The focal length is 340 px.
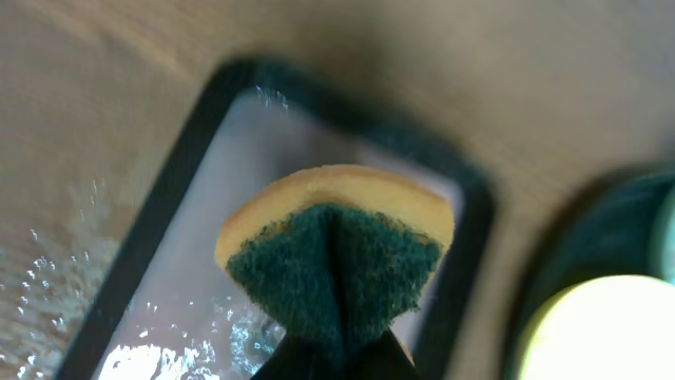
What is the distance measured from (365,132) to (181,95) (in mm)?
117

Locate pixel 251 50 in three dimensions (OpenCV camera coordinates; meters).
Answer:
(-0.057, -0.090, 0.220)

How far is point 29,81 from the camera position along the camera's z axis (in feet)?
0.61

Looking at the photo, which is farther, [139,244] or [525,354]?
[525,354]

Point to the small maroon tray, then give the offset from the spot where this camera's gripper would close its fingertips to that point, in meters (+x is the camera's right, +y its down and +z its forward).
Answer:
(168, 263), offset (-0.097, 0.008, 0.098)

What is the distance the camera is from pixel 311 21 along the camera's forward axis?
0.761 feet

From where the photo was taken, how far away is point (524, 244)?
25.9 cm

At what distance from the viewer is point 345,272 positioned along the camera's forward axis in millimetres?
71

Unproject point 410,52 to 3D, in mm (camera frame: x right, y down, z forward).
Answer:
(52, -101, 250)

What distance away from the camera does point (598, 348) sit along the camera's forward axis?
26.2cm

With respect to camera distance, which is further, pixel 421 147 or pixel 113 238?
pixel 421 147

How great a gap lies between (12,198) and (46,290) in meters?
0.05

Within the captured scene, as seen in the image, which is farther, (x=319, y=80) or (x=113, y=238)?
(x=319, y=80)

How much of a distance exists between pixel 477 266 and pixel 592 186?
0.435ft

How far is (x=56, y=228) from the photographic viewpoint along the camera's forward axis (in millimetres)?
183

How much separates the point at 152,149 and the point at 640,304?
0.37m

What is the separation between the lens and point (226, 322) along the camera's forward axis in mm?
199

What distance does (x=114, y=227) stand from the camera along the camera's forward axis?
7.48 inches

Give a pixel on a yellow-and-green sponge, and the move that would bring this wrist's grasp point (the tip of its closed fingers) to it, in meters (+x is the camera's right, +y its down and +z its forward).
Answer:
[336, 253], offset (0.000, -0.020, -0.023)
